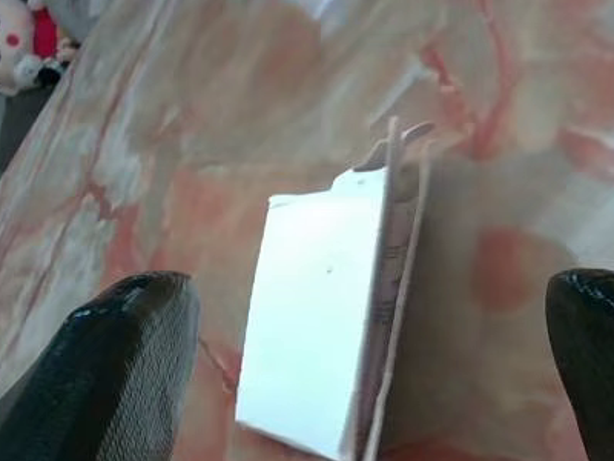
Report the point-to-point distance between the small white folded paper packet at pixel <329, 323> and pixel <102, 215>.
My estimate is 27.8 centimeters.
What's the camera's distance to pixel <19, 211>?
About 60.0 centimeters from the camera.
Which lies at a shorter distance from the camera: pixel <146, 354> or the small white folded paper packet at pixel <329, 323>?
Pixel <146, 354> is nearer.
I'd like the distance from the camera to pixel <329, 89>.
Close to 27.2 centimeters.
Tell me the distance from the camera to pixel <289, 202>.
Pixel <289, 202> sits about 22.4 centimeters away.
How far does pixel <102, 215> lie from the point of view of this shot?
42.2 centimeters.
